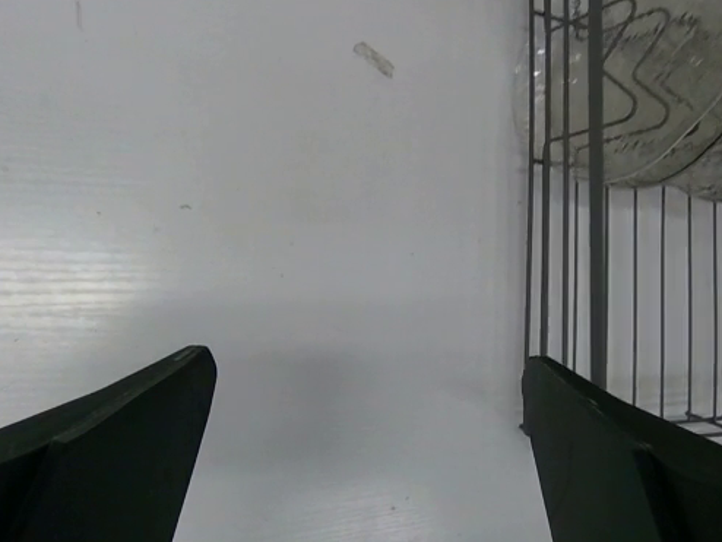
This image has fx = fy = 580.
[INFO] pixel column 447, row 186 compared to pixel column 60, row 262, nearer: pixel column 60, row 262
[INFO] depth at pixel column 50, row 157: 0.311 m
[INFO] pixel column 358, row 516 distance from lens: 0.357 m
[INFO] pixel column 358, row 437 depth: 0.361 m
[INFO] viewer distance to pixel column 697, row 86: 0.353 m
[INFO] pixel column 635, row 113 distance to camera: 0.369 m
